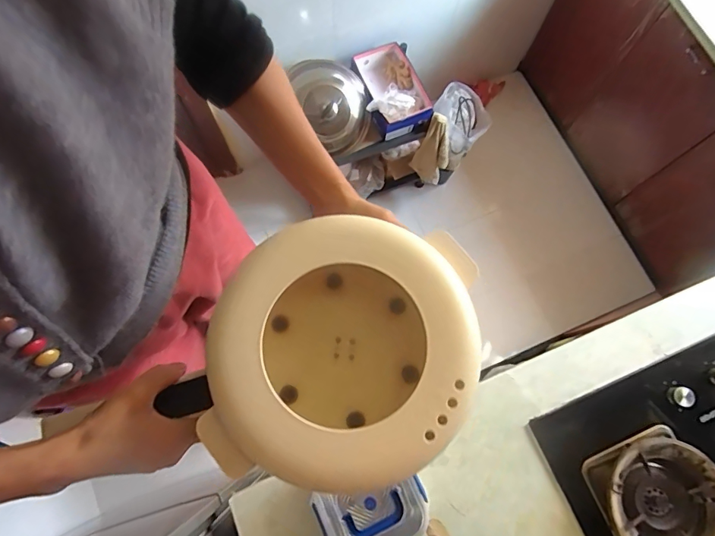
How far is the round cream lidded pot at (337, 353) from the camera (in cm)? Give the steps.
Edge pixels: (160, 392), (476, 390)
Actual size ≈ 27.2 cm
Size in pixels = sqrt((476 - 160)^2 + (392 - 390)^2) = 316 px
Focal length ≈ 450 px
Depth = focal length * actual size / size in pixels = 450 * 27.2 / 316 = 38.7 cm
